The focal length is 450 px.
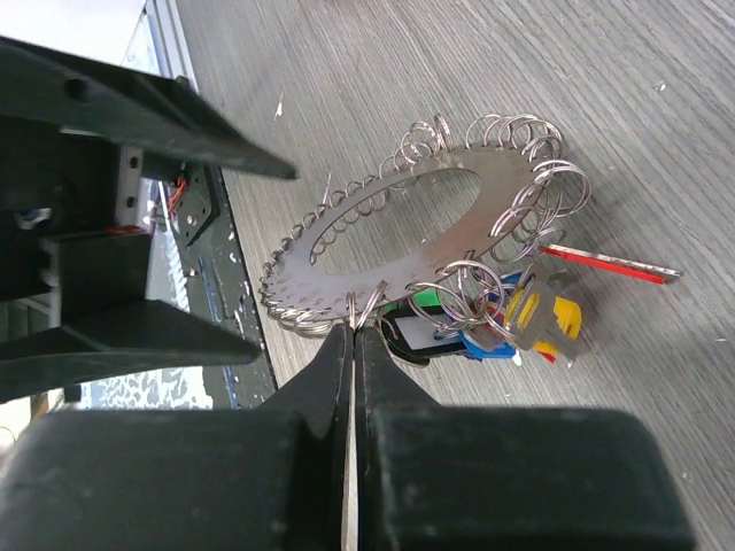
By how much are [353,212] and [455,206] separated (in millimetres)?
71

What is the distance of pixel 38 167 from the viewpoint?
0.561 feet

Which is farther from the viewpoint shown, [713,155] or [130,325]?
[130,325]

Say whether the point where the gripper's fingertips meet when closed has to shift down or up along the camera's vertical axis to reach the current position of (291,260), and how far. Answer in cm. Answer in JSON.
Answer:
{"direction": "up", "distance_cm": 2.8}

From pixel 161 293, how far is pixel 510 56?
44.1cm

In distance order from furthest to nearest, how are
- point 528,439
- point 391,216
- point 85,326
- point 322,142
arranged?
point 322,142
point 391,216
point 85,326
point 528,439

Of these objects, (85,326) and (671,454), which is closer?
(671,454)

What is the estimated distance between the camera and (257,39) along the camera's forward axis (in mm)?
411

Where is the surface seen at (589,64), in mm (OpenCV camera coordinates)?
(104, -98, 203)

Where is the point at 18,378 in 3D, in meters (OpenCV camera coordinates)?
(-0.134, 0.038, 0.174)

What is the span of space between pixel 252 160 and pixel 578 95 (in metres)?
0.150

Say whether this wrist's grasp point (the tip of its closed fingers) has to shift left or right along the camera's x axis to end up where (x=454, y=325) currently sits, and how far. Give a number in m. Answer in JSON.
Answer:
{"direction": "right", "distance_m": 0.034}

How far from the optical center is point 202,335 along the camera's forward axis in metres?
0.216

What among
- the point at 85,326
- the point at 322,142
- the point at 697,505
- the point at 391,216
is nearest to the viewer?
the point at 697,505

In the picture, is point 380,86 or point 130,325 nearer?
point 130,325

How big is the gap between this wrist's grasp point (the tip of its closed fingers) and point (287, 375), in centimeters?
21.2

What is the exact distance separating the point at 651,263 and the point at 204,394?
38.3 cm

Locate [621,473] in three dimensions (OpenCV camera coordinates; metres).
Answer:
(0.018, 0.014, 0.031)

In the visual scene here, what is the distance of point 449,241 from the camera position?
16.7 centimetres

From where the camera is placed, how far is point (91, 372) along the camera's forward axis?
0.189 m

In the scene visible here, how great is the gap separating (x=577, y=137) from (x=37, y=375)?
0.826 ft

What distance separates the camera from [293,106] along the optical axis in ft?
1.194

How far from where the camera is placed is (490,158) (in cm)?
21.4

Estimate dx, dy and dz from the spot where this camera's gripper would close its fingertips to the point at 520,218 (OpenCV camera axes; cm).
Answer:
(5.9, -4.0, 1.0)

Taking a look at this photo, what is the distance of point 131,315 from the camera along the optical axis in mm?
219

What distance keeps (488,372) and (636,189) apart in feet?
0.351

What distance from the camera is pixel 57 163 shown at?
0.583 ft
